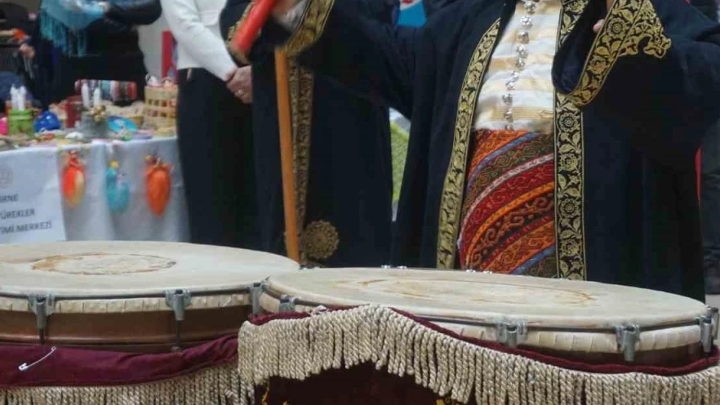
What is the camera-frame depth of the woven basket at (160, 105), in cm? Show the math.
Opposite edges: (160, 85), (160, 131)
Physical span across the view: about 18.9 cm
Span in the image = 131 - 85 = 46 px
Focal length: about 1520 px
Depth = focal length * physical span / span in the image = 1520 * 18.9 / 46 = 624.5 cm
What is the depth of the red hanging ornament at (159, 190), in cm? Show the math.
Opposite edges: (157, 156), (157, 216)
Physical span across the view: about 23.1 cm
Span in the image = 216 - 156 = 60 px
Depth = focal length * physical span / span in the image = 1520 * 23.1 / 60 = 585.2 cm
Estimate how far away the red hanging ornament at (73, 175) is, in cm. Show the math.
Opposite edges: (73, 150), (73, 206)
Physical span across the view: about 20.4 cm
Span in the image = 206 - 150 = 56 px
Depth = focal length * physical span / span in the image = 1520 * 20.4 / 56 = 553.7 cm
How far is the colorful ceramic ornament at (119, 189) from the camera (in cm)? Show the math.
Opposite edges: (113, 159), (119, 213)
Physical span across the view: about 20.2 cm
Span in the image = sqrt((119 - 113)^2 + (213 - 159)^2) = 54 px
Depth = focal length * physical span / span in the image = 1520 * 20.2 / 54 = 568.6 cm
